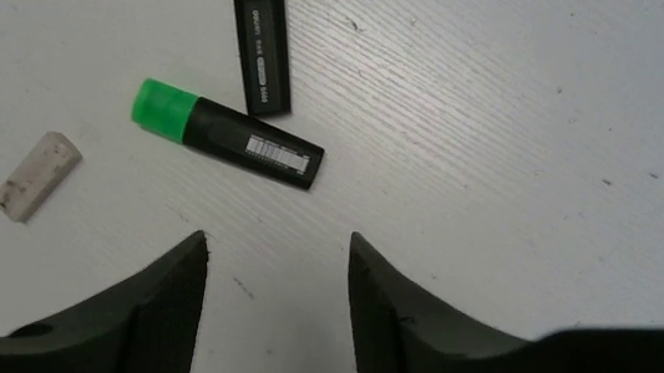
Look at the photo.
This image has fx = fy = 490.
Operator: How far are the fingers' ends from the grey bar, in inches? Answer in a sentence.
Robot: The distance from the fingertips to the grey bar is 7.5 inches.
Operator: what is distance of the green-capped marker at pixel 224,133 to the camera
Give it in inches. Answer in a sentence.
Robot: From where the picture was taken, the green-capped marker at pixel 224,133 is about 10.1 inches away.
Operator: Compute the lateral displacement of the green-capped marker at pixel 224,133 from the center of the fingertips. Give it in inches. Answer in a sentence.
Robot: The lateral shift required before the jaws line up with the green-capped marker at pixel 224,133 is 1.3 inches to the left.
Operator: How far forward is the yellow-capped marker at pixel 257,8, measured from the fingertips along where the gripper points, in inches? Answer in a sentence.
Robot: Projected onto the approach axis, the distance from the fingertips to the yellow-capped marker at pixel 257,8 comes to 5.9 inches.
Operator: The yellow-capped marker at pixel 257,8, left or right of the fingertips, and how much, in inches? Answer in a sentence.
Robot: In the left-right direction, the yellow-capped marker at pixel 257,8 is displaced from the claw by 0.6 inches to the left.
